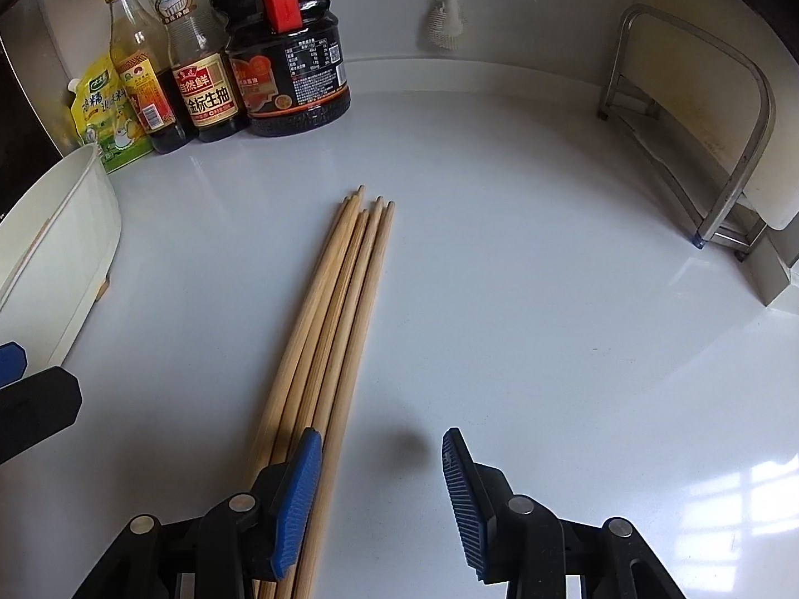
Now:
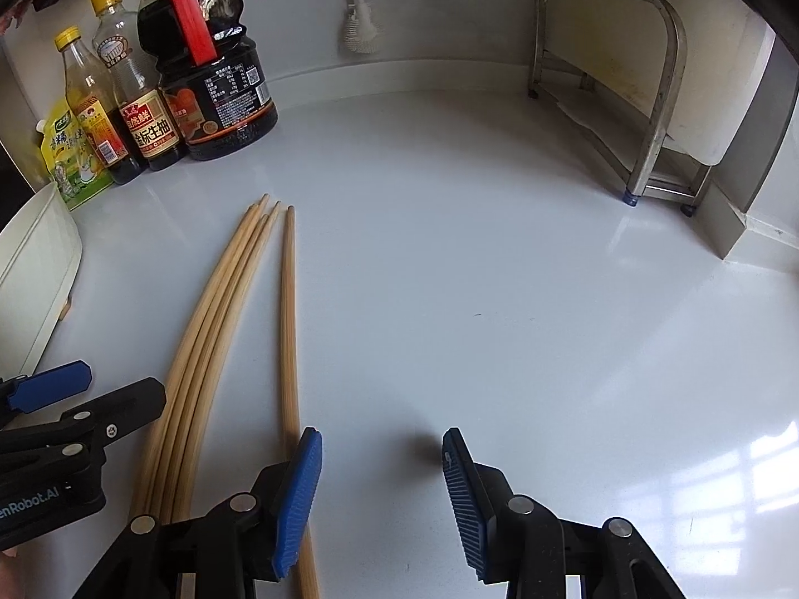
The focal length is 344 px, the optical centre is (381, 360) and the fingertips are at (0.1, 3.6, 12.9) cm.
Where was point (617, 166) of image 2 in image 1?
[690, 210]
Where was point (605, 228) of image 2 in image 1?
[667, 264]
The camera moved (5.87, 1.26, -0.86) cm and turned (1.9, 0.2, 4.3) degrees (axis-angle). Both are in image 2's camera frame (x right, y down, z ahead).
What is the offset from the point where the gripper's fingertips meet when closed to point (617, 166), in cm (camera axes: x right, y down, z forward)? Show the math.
Match in image 1: (690, 210)
Lens distortion: too large to triangulate
Estimated depth: about 18.0 cm
Right of the camera: about 17.7 cm
Down from the camera: about -14.5 cm
From the fingertips = (right, down, depth) - fingertips = (17.7, -14.5, 18.0) - (0.1, 3.6, 12.9) = (17.6, -18.1, 5.1) cm
If I closed now, would that point be between the fingertips? no
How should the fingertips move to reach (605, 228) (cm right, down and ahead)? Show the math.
Match in image 1: (667, 264)
Lens distortion: too large to triangulate
Estimated depth: about 17.2 cm
Right of the camera: about 14.3 cm
Down from the camera: about -8.4 cm
From the fingertips = (right, down, depth) - fingertips = (14.3, -8.4, 17.2) - (0.1, 3.6, 12.9) = (14.2, -12.0, 4.3) cm
If I closed now, would that point be between the fingertips? no
